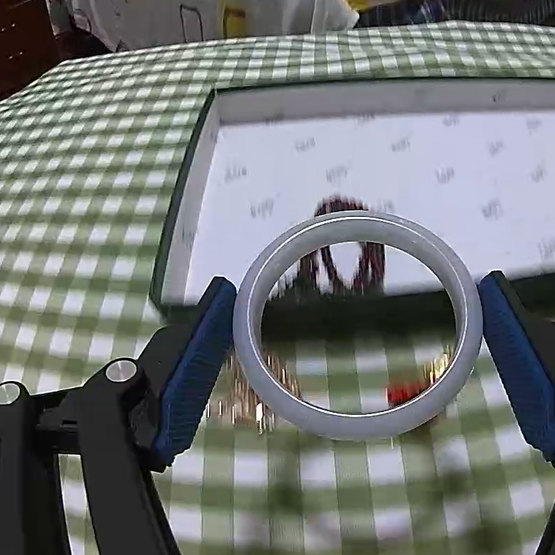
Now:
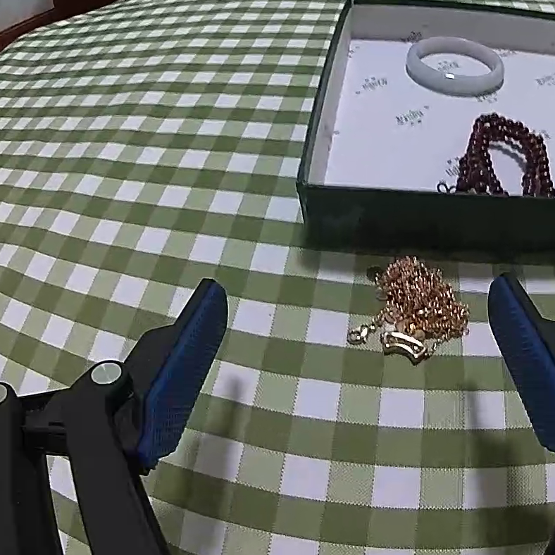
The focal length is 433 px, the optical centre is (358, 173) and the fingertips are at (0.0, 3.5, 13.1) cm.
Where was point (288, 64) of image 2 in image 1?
[163, 161]
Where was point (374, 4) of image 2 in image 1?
[236, 93]
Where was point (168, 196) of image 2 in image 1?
[69, 303]
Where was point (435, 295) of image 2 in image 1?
[272, 374]
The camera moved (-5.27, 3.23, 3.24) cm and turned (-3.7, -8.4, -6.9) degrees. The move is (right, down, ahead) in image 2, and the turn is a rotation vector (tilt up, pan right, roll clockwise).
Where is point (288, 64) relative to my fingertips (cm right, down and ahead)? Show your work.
Match in image 1: (163, 161)
Lens distortion: noticeable, but triangulation still works here
Without the rotation = (163, 161) rotated by (3.7, 8.4, 6.9) degrees = (238, 116)
Shift in y = 116 - 64 = 52 px
Pixels from centre = 116 - 173 = -57 px
Depth = (focal length * move down - pixels from centre * move ahead) / shift = (433 * 3.23 - (-57) * 3.24) / 52 = (1398.59 - (-184.68)) / 52 = 1583.27 / 52 = 30.4 cm
Right of the camera ~ -5.0 cm
Down from the camera ~ -7.9 cm
From the fingertips = (right, down, depth) - fingertips = (-5.0, -7.9, 30.4) - (0.0, 3.5, 13.1) = (-5.0, -11.4, 17.3) cm
If I closed now, would that point be between the fingertips? no
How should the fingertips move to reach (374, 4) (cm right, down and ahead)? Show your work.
Match in image 1: (236, 93)
Lens distortion: too large to triangulate
Depth ~ 31.9 cm
Right of the camera ~ 1.3 cm
Down from the camera ~ -13.2 cm
From the fingertips = (right, down, depth) - fingertips = (1.3, -13.2, 31.9) - (0.0, 3.5, 13.1) = (1.3, -16.7, 18.8) cm
If I closed now, would that point be between the fingertips? no
